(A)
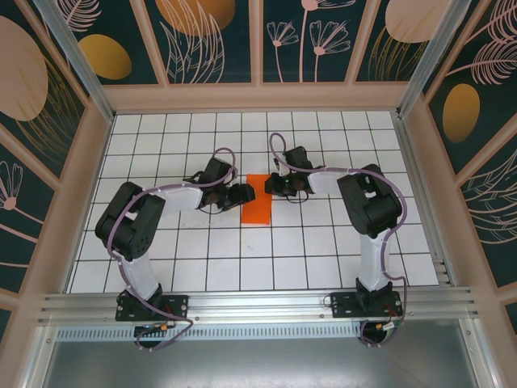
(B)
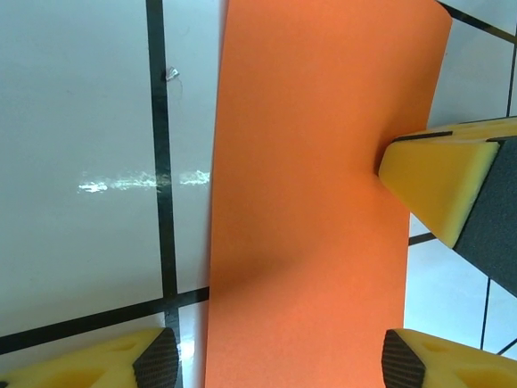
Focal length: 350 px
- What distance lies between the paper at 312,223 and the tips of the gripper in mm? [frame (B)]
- roughly 44 millimeters
